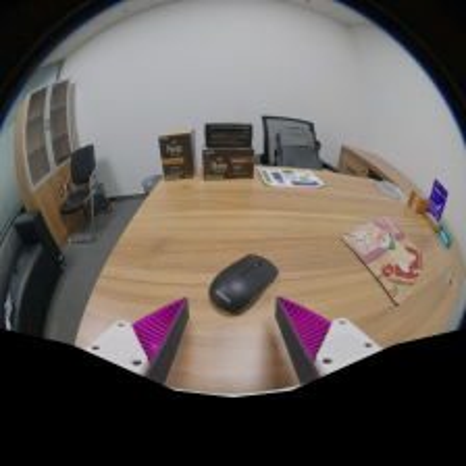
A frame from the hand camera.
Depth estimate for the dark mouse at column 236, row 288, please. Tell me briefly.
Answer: Maybe 22 centimeters.
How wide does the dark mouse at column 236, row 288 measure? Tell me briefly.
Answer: Close to 6 centimeters.
